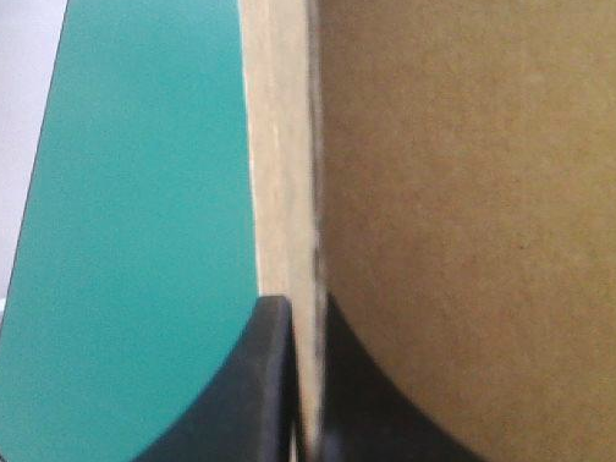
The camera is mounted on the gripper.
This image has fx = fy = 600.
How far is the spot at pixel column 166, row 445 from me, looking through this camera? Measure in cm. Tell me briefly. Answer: I'd say 7.2 cm.
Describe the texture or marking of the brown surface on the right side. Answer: Finely speckled, cardboard-like
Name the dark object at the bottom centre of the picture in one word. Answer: Gripper
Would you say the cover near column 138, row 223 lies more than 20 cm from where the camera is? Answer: Yes.
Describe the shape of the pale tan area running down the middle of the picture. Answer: Long, narrow strip
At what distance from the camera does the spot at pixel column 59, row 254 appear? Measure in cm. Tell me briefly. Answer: Roughly 50.1 cm from the viewpoint.
